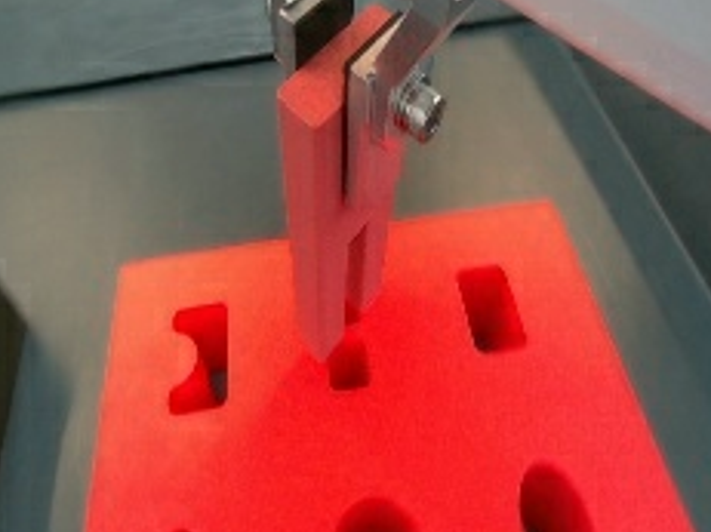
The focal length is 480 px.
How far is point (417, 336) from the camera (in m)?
0.22
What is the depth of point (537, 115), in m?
0.36
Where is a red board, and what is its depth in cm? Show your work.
Position in the image: (484, 428)
Endpoints: (103, 427), (644, 427)
Apparent size = 644 - 103 = 541 px
Real size ≈ 22.8 cm
Depth = focal length × real size / apparent size = 480 × 22.8 / 541 = 20.2 cm
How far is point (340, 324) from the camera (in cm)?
19.3
